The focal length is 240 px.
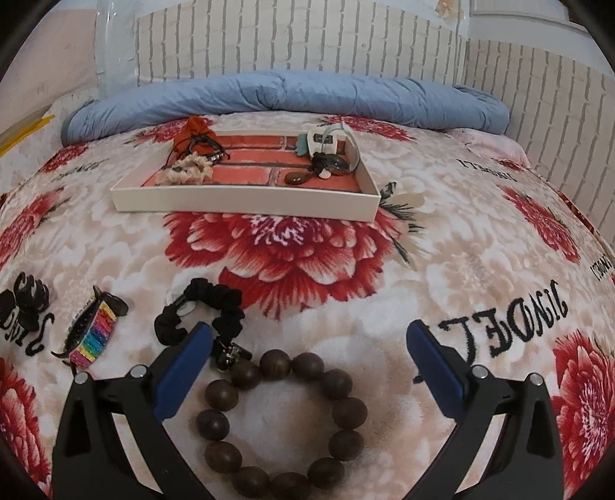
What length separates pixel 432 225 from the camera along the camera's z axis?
10.57 inches

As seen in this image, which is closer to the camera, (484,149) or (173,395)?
(173,395)

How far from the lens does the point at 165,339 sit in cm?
12.9

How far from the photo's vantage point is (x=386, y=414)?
0.370 ft

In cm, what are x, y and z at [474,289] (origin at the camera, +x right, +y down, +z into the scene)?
(16.8, 3.7, 19.4)

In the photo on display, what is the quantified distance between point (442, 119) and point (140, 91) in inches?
46.94

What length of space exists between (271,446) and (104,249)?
0.829 feet

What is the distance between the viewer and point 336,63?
2.954 feet

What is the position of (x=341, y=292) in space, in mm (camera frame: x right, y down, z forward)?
(26, 32, 187)

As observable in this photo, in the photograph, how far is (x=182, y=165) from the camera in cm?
28.9

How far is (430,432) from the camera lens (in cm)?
9.9

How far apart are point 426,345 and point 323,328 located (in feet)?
0.276

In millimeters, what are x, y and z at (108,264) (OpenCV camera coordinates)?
(-204, 12, 178)

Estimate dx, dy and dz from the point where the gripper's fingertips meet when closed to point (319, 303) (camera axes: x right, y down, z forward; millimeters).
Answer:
(8, 2, 48)

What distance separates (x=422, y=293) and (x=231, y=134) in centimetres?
41.8

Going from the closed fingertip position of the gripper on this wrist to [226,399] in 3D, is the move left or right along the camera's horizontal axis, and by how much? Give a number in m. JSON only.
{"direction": "left", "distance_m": 0.046}

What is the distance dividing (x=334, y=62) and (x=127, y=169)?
3.542ft

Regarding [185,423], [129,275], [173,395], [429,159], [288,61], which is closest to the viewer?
[173,395]

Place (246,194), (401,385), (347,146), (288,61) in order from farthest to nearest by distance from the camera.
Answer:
(288,61) → (347,146) → (246,194) → (401,385)

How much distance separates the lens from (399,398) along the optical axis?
0.121 meters

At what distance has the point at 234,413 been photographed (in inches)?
4.32

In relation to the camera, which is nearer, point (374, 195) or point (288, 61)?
point (374, 195)

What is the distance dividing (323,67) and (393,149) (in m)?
0.850

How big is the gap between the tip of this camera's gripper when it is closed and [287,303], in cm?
4.8

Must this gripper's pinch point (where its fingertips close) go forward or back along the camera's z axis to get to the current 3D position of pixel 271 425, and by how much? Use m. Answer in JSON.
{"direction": "back", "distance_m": 0.022}

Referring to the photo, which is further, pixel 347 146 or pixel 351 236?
pixel 347 146

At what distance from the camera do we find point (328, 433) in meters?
0.106
